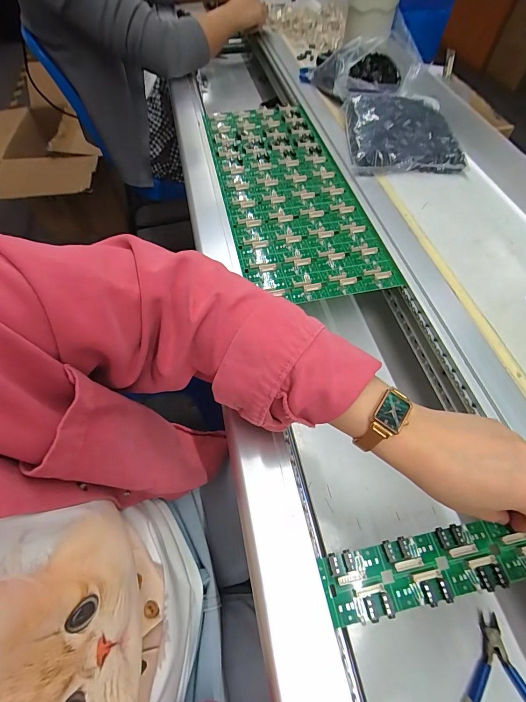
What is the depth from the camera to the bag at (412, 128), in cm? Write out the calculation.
Edges: (347, 142), (458, 142)
True size parallel to the image plane ~ 16.9 cm
Apparent size = 458 - 347 = 111 px
Focal length ~ 340 px
Depth = focal length * true size / apparent size = 340 * 16.9 / 111 = 51.8 cm
